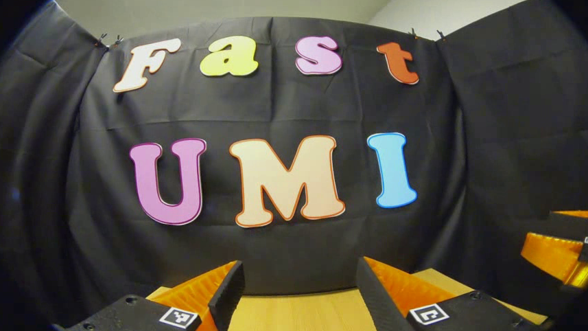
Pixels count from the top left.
Depth to pixel [265, 70], please. (in inches)
Answer:
The camera is 27.1 inches from pixel [265, 70].
What is the depth value of pixel [250, 292]? (in inches)
Answer:
That's 23.2 inches.
Distance of pixel [368, 208] relative to pixel [393, 305]? (in inches)
Answer:
Approximately 23.8 inches.
